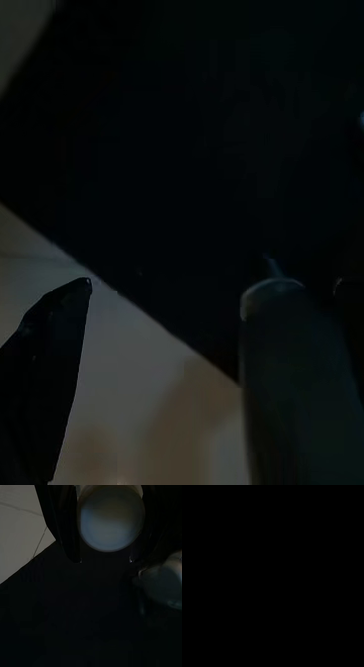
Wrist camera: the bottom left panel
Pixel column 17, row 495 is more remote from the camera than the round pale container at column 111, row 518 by 791 millimetres.
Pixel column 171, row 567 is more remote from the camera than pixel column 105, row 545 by 149 millimetres.
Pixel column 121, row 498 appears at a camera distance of 76 millimetres.
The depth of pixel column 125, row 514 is 81 millimetres.
